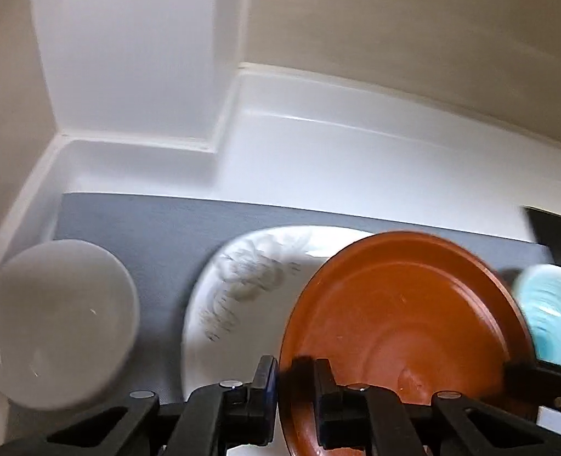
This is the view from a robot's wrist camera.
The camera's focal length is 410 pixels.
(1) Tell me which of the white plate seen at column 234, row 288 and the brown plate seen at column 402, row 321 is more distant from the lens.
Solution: The white plate
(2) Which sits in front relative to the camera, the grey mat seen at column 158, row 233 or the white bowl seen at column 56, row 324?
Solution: The white bowl
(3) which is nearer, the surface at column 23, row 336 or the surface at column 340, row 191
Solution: The surface at column 23, row 336
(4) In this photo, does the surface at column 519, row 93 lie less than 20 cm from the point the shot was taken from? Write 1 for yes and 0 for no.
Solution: 0
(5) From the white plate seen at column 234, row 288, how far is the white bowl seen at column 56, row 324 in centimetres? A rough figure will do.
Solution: Approximately 13 cm
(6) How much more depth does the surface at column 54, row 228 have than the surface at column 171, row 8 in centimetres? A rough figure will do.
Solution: Approximately 6 cm
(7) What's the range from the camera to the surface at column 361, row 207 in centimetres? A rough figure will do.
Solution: Approximately 40 cm
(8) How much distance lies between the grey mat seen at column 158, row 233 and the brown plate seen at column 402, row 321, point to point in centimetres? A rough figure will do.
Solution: Approximately 23 cm
